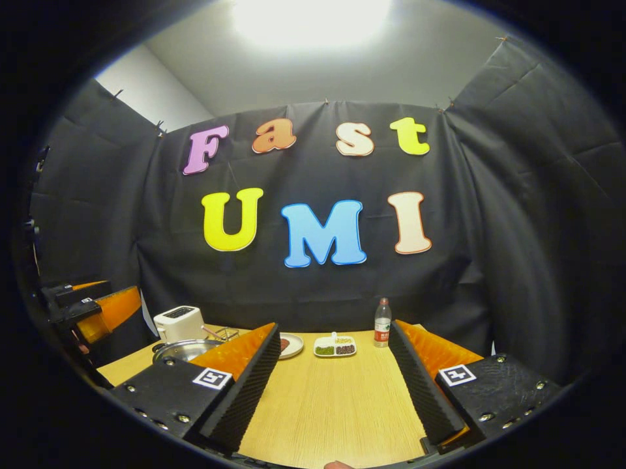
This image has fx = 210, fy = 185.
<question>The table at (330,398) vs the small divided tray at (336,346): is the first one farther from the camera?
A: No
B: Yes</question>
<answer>A</answer>
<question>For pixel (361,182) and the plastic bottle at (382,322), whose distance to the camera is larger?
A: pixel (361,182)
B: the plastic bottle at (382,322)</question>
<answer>A</answer>
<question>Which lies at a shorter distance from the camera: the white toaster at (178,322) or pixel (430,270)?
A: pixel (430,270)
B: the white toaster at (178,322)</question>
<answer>B</answer>
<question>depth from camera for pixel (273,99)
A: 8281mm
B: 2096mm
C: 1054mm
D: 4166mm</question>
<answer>B</answer>
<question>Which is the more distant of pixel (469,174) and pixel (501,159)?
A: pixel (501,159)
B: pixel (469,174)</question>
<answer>B</answer>
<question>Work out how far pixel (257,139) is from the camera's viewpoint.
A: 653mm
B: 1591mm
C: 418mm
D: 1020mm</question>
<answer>D</answer>
